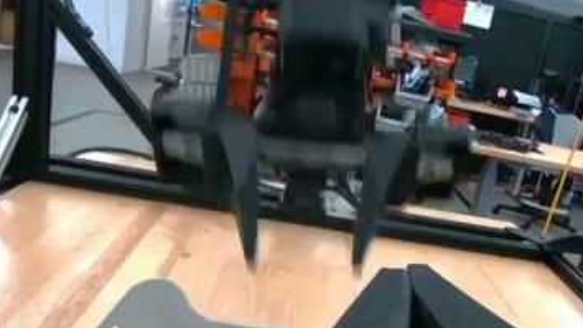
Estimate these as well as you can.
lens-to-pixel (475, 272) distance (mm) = 650
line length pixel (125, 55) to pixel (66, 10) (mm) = 4524
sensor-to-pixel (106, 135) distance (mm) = 3323
